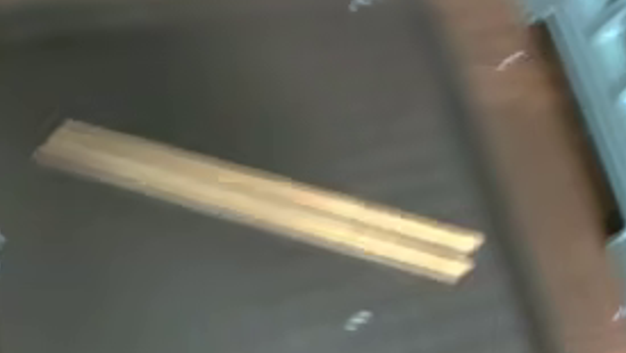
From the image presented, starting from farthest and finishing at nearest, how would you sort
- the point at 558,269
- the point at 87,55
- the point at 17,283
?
the point at 558,269 > the point at 87,55 > the point at 17,283

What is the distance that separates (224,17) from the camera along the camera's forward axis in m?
0.441

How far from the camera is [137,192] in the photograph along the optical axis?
391mm

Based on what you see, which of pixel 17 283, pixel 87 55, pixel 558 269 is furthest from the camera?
pixel 558 269

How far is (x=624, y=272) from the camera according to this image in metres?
0.444

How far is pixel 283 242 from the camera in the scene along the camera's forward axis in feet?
1.317

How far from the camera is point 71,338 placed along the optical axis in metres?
0.359

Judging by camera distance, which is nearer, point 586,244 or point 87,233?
point 87,233

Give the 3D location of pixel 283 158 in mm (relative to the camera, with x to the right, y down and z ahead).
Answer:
(-17, -10, 419)

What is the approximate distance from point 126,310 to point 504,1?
31.9cm

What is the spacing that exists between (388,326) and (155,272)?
12.7cm

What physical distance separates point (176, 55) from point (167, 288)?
135 millimetres

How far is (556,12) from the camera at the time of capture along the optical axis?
46.8 centimetres

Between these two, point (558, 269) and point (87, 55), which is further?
point (558, 269)

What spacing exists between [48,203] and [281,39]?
0.166m

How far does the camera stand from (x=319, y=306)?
0.395 metres

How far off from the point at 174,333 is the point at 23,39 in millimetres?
183

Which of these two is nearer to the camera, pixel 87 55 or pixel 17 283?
pixel 17 283

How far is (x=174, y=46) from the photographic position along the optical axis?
1.399 ft

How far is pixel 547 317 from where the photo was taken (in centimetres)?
42.9

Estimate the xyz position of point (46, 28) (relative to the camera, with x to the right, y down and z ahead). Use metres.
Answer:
(-0.150, -0.083, 0.411)

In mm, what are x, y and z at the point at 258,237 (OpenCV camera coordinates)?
(-30, 33, 399)

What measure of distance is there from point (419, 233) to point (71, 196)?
0.628 ft
